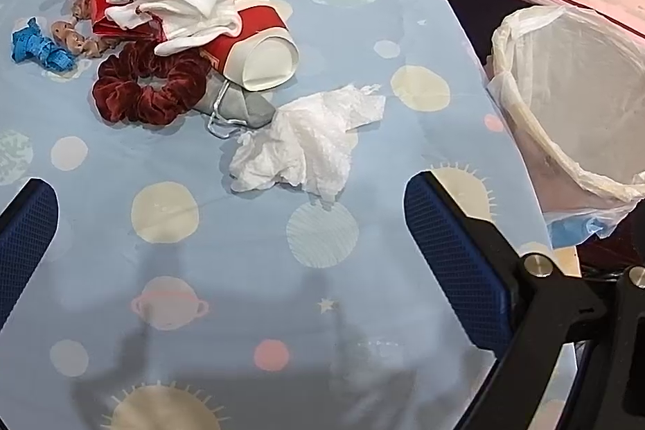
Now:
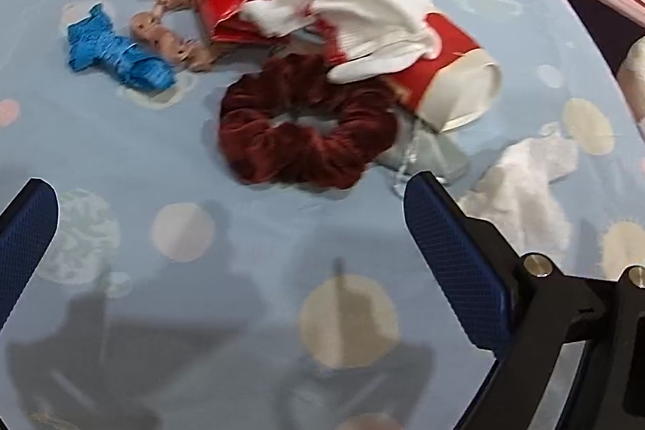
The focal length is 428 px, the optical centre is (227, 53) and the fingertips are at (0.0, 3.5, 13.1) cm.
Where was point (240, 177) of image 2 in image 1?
[105, 119]
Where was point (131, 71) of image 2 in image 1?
[48, 58]
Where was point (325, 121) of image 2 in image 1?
[162, 82]
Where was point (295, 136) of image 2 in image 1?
[132, 90]
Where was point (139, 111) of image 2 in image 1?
[53, 83]
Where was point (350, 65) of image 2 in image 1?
[166, 43]
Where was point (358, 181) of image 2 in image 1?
[178, 120]
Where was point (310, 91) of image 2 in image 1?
[148, 62]
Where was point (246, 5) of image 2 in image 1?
[108, 11]
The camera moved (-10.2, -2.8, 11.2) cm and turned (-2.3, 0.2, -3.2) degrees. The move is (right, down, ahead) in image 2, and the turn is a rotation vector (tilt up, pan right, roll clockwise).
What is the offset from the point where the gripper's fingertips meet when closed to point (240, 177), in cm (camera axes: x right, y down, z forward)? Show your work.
In image 1: (105, 119)
Lens distortion: small
Without the rotation = (105, 119) rotated by (2.3, -0.2, 3.2) degrees = (101, 95)
Parallax in x = 101 - 240 = -139 px
Pixels from centre = 101 - 227 = -126 px
Depth = (focal length * move right - pixels from centre * move ahead) / parallax = (428 * (-10.2) - (-126) * 11.2) / (-139) = (-4365.6 - (-1411.2)) / (-139) = -2954.4 / (-139) = 21.3 cm
Right of the camera = (x - centre x) * depth / focal length = (240 - 227) * 21.3 / 428 = 0.6 cm
Down from the camera = (y - centre y) * depth / focal length = (177 - 53) * 21.3 / 428 = 6.2 cm
From the fingertips = (right, down, depth) - fingertips = (0.6, 6.2, 21.3) - (0.0, 3.5, 13.1) = (0.6, 2.7, 8.2) cm
Between the fingers? no
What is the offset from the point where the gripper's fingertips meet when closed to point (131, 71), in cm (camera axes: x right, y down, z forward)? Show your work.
In image 1: (48, 58)
Lens distortion: too large to triangulate
Depth: about 23.7 cm
Right of the camera = (x - centre x) * depth / focal length = (131 - 227) * 23.7 / 428 = -5.3 cm
Down from the camera = (y - centre y) * depth / focal length = (71 - 53) * 23.7 / 428 = 1.0 cm
From the fingertips = (right, down, depth) - fingertips = (-5.3, 1.0, 23.7) - (0.0, 3.5, 13.1) = (-5.3, -2.5, 10.6) cm
Between the fingers? no
